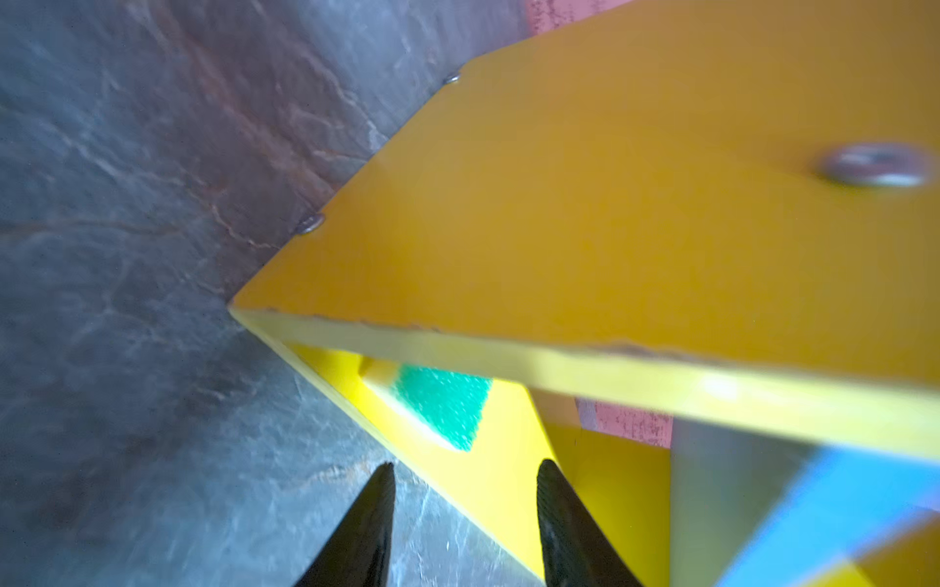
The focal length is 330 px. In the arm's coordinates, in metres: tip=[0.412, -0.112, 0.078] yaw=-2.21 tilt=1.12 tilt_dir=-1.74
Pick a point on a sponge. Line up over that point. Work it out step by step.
Sponge: at (438, 398)
Where the gripper would land: (315, 428)
Error right in the image ≈ 0.036 m
Error up in the image ≈ 0.005 m
Image right, in the arm's axes = (cos(yaw), sin(yaw)) = (cos(-2.21), sin(-2.21)) = (-0.597, -0.803)
Image up, in the arm's axes = (-sin(yaw), cos(yaw)) = (0.803, -0.597)
Move = error right × image right + error up × image up = 0.036 × (-0.597, -0.803) + 0.005 × (0.803, -0.597) = (-0.017, -0.032) m
New position = tip + move = (0.412, -0.112) + (-0.017, -0.032) = (0.395, -0.144) m
Distance to move = √((-0.017)² + (-0.032)²) = 0.036 m
Lined up already (within 0.02 m)? 0.036 ≥ 0.02, so no
